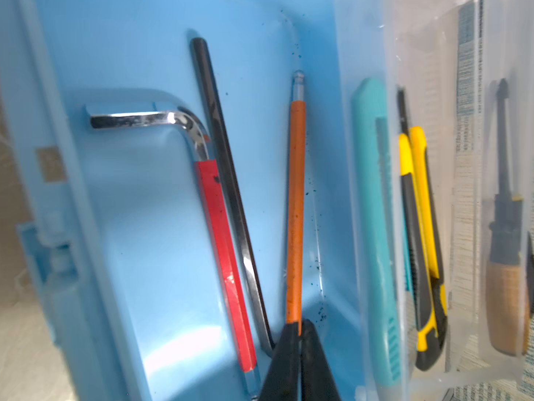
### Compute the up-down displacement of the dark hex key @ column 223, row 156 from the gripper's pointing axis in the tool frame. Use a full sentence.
In the wrist view, the vertical jog that puts the tool tip in line with the dark hex key @ column 223, row 156 is 4.3 centimetres up.

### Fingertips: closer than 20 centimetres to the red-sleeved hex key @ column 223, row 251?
Yep

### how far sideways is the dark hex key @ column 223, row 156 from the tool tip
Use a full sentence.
Seen from the wrist camera, the dark hex key @ column 223, row 156 is offset from the fingertips by 4.2 centimetres left.

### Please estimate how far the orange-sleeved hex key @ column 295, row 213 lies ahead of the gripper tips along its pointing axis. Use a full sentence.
The approach-axis offset between the TCP and the orange-sleeved hex key @ column 295, row 213 is 9.7 centimetres.

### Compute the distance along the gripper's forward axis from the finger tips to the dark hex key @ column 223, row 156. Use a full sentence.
In the pointing direction, the distance still to close between the jaws and the dark hex key @ column 223, row 156 is 7.7 centimetres.

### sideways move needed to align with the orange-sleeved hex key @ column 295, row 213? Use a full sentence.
To line the gripper up with the orange-sleeved hex key @ column 295, row 213, it needs to move 0.1 centimetres left.

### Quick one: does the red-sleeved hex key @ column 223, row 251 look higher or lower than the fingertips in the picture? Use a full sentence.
In the picture, the red-sleeved hex key @ column 223, row 251 appears higher than the fingertips.

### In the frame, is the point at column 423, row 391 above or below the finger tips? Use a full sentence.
In the frame, the point at column 423, row 391 is below the finger tips.

